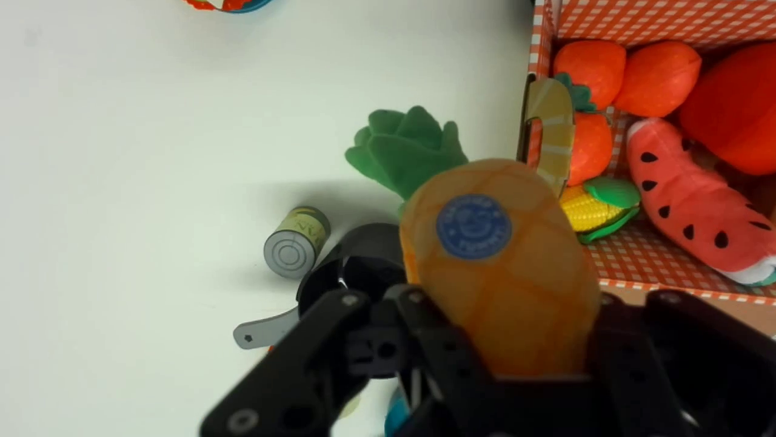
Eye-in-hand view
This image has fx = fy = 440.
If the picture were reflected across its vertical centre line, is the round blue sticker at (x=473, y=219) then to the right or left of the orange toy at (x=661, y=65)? right
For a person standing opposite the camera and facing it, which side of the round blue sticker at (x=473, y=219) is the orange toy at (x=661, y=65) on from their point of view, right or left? left
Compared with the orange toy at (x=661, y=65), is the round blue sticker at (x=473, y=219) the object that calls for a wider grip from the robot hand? no
